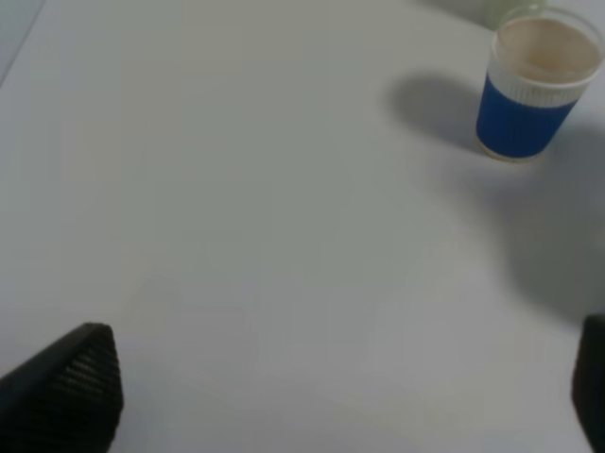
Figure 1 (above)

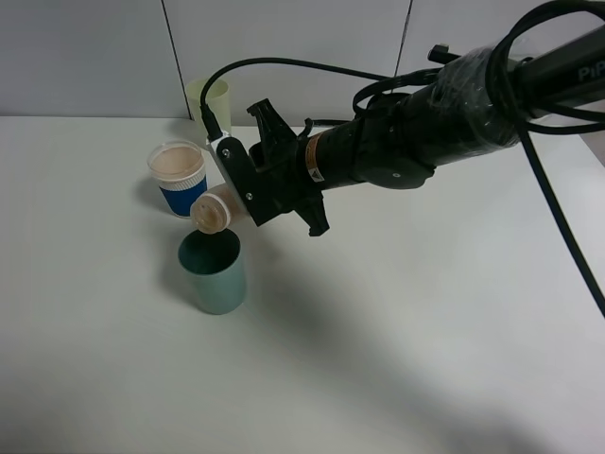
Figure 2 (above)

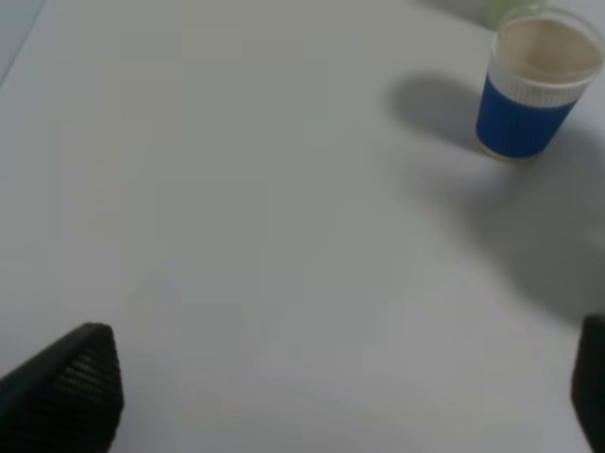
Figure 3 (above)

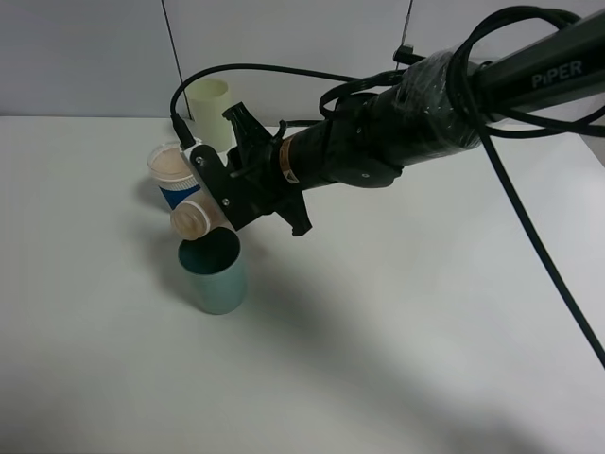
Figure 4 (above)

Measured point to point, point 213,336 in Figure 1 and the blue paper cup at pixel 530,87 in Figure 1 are 11.4 inches apart.
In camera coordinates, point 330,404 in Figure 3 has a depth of 14.2 inches.
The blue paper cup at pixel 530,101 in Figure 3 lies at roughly 17.2 inches from the camera.
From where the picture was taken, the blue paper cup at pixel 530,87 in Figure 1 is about 16.8 inches away.
